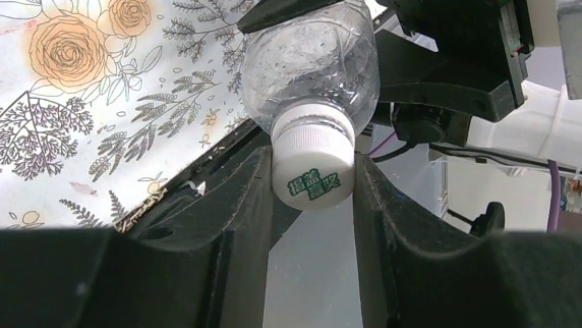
Identify which is larger in the physical world, the bottle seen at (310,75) or the white cap seen at (312,160).
=> The bottle
If the bottle were slid to the white cap seen at (312,160), which way would it move in the image, down or up?
=> Down
